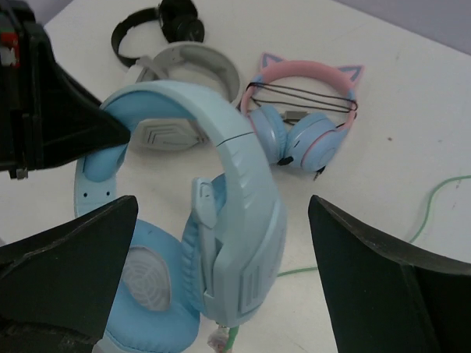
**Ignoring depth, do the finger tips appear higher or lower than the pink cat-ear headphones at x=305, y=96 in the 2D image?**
lower

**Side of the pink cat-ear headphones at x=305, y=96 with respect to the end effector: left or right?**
right

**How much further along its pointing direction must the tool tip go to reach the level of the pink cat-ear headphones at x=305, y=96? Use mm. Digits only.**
338

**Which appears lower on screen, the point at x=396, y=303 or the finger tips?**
the point at x=396, y=303

